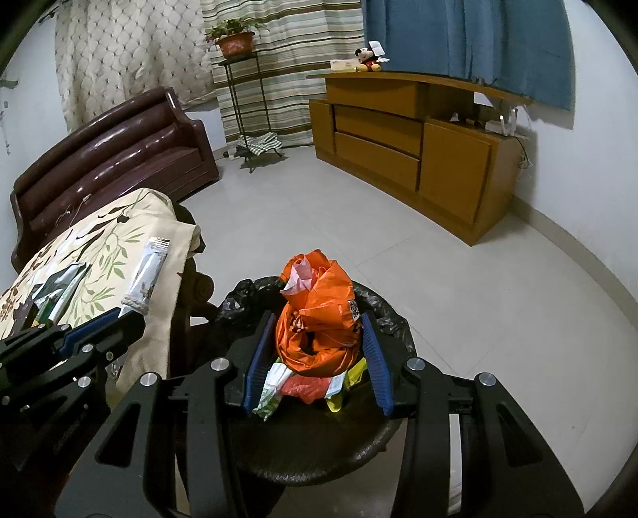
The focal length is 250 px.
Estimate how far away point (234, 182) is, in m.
1.73
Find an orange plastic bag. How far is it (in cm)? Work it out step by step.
Position in the image: (318, 292)
Edges: (318, 249), (318, 377)
Size in pixels = 377 - 249 = 128 px
Physical size: about 5.9 cm
Depth = focal length * physical size / size in pixels = 250 * 5.9 / 128 = 11.5 cm
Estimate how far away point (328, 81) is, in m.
1.17
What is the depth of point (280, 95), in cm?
172.1
